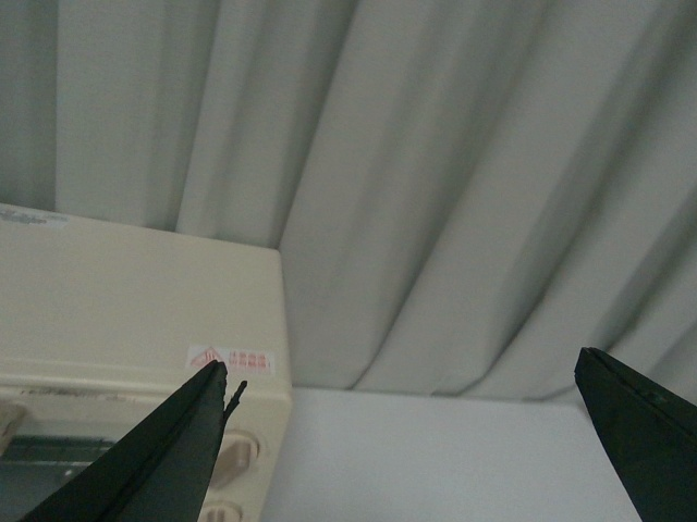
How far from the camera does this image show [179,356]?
0.916 ft

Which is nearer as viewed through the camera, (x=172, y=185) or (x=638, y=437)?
(x=638, y=437)

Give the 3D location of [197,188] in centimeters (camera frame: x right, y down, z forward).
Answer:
(-13.9, -7.1, 39.7)

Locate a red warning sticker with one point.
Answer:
(231, 360)

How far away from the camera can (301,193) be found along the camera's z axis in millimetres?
411

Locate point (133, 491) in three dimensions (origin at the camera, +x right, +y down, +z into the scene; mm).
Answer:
(-32, 34, 64)

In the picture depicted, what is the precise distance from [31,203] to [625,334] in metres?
0.692

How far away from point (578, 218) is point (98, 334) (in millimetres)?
476

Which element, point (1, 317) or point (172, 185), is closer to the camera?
point (1, 317)

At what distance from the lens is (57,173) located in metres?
0.371

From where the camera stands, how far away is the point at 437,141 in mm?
414

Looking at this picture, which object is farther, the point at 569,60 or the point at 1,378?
the point at 569,60

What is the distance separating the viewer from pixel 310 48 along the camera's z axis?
0.358m

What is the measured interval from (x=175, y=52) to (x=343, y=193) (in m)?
0.182

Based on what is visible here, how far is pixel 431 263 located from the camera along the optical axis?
0.464m

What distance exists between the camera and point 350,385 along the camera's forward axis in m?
0.582

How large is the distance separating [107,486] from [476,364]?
0.571 metres

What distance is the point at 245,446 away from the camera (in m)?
0.284
